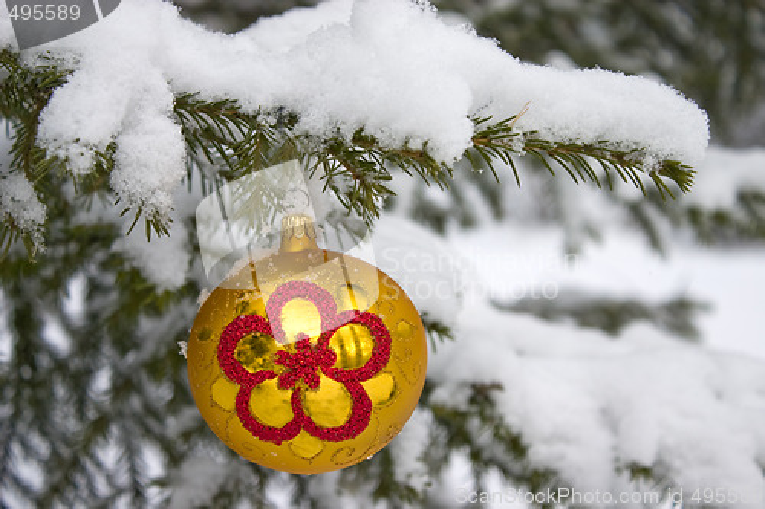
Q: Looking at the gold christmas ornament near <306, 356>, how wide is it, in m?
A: About 0.078 m.
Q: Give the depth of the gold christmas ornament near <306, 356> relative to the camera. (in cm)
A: About 26.5 cm.
